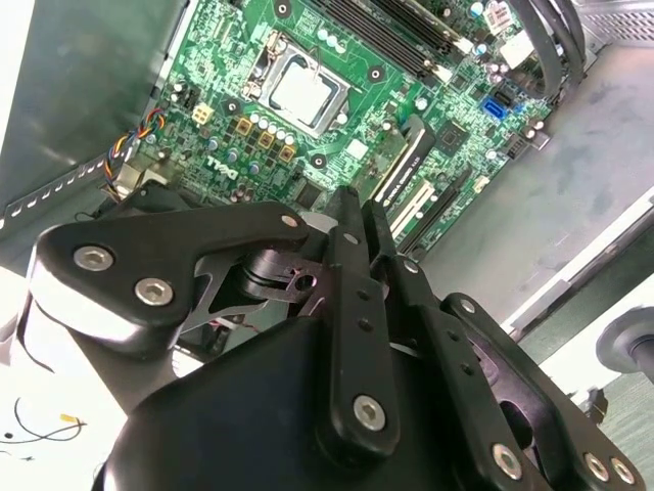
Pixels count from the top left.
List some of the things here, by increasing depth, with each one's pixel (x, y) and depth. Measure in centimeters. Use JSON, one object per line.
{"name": "gray round object", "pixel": [367, 410], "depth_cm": 6.5}
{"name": "gray round object", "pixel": [505, 458], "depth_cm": 6.6}
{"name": "gray round object", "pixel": [94, 259], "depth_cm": 7.1}
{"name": "gray round object", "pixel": [151, 292], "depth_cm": 7.1}
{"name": "gray round object", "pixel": [594, 464], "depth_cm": 7.9}
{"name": "gray round object", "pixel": [622, 471], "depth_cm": 8.1}
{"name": "black cable", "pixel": [570, 15], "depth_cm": 19.9}
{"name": "black cable", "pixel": [571, 57], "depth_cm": 21.8}
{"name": "black cable", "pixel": [550, 85], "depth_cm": 22.2}
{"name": "green expansion card", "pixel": [291, 102], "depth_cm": 28.5}
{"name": "gray round object", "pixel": [614, 348], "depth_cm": 39.7}

